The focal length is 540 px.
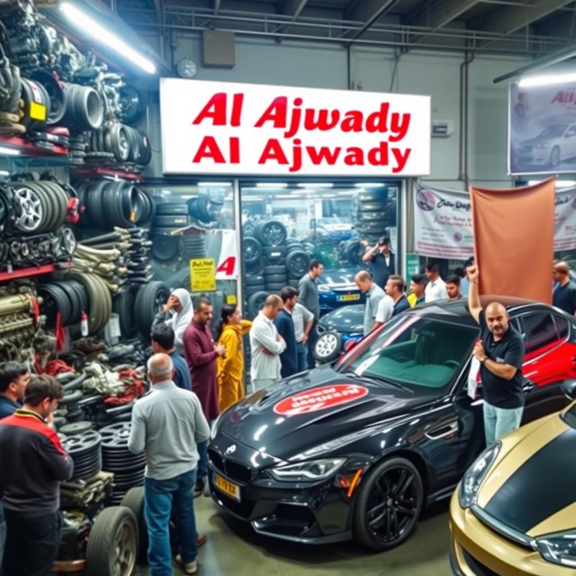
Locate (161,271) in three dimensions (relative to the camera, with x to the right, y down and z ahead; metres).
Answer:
(-1.78, -0.22, 7.51)

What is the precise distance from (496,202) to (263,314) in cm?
301

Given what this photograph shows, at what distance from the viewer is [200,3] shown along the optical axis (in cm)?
776

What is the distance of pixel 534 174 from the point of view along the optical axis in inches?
354

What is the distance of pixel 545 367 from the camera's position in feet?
14.5

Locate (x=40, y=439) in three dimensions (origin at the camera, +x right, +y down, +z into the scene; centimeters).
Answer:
(-116, 71, 253)

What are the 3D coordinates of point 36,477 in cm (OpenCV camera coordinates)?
(-120, 90, 255)

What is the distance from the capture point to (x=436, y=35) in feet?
27.7

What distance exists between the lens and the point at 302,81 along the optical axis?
8398 mm

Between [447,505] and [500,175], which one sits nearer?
[447,505]

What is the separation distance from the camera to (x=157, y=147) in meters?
7.59

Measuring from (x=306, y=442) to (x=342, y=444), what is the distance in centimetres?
24

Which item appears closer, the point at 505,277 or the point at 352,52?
the point at 505,277

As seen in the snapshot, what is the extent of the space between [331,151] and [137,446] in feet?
17.8

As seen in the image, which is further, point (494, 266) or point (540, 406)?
point (494, 266)

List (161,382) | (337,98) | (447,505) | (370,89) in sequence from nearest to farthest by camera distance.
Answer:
(161,382)
(447,505)
(337,98)
(370,89)

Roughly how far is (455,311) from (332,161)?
3611mm

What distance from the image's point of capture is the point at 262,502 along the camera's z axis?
344cm

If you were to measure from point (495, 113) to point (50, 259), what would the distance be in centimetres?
792

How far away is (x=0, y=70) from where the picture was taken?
10.9 ft

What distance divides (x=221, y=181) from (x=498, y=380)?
189 inches

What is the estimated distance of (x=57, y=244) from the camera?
4668 millimetres

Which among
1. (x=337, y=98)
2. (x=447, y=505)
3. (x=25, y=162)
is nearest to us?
(x=447, y=505)
